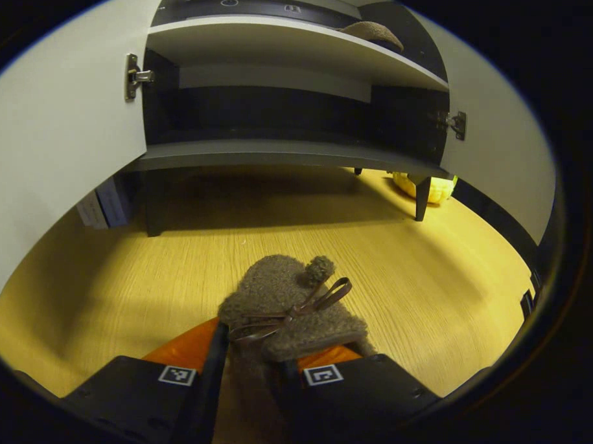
Tell me the distance from the viewpoint to the spot at pixel column 254, row 353. [cm]
9.4
What's the distance from my viewpoint to the spot at pixel column 111, row 101, in cm?
8.5
How far away from the viewer does the spot at pixel column 293, row 122 sit, in cm?
45.0
Is the spot at pixel column 240, row 228 more distant from the camera than 16cm? Yes or no?
Yes.
Ranking the spot at pixel column 348, row 90 and the spot at pixel column 271, row 273 by distance from the camera, which comes out farther?
spot at pixel column 348, row 90
How far is the spot at pixel column 100, row 239 from me, looking through this camera, in cm?
20.9
Could you tell me how far apart the spot at pixel column 348, row 90 and the spot at pixel column 293, row 122 really are, in cm?
20.3
